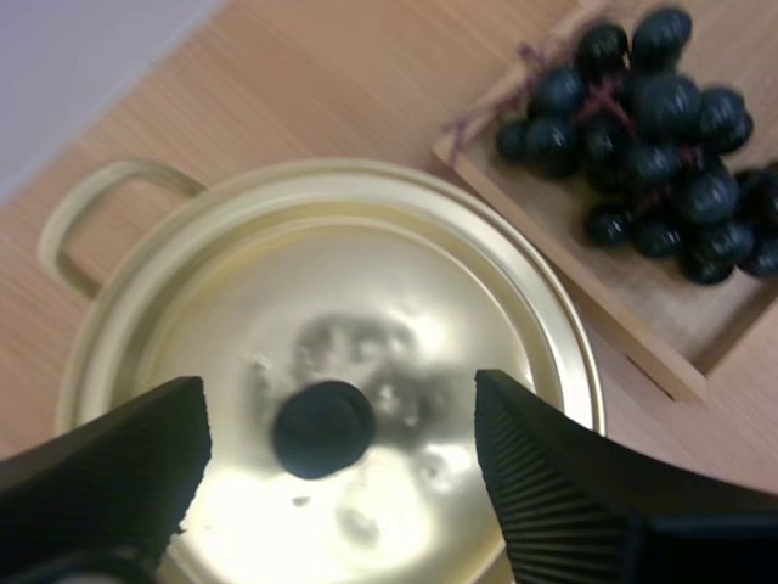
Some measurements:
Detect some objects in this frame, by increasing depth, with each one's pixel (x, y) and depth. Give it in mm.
- gold metal pot: [396, 284], 156 mm
- dark grape bunch: [641, 133], 175 mm
- wooden tray: [682, 335], 213 mm

